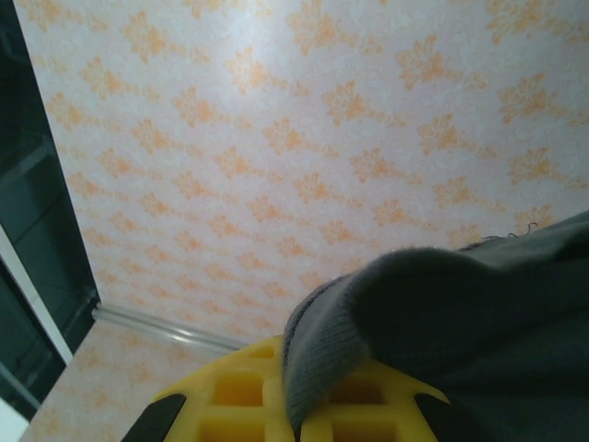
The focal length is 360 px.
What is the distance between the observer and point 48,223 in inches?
121.50

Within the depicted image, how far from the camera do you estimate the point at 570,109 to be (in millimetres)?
387

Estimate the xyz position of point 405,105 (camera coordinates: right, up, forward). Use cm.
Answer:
(12.5, 13.1, 41.8)

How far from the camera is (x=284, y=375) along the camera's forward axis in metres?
0.071

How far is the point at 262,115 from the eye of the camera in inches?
18.19

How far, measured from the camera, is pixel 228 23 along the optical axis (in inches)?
15.37

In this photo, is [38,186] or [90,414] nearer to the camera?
[90,414]

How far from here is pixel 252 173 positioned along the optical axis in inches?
20.91

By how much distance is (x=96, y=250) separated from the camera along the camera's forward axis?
742 mm

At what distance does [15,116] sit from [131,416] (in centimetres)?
262.6

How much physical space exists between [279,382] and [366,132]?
41.7cm

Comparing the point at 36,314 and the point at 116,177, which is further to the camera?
the point at 36,314

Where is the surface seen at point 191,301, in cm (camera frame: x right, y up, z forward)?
(-24.3, -19.1, 82.1)

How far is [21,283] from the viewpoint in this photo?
95.52 inches

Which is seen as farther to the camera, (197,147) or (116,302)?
(116,302)

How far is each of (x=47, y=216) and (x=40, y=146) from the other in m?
0.862

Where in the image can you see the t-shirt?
(460, 331)

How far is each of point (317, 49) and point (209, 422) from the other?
15.79 inches
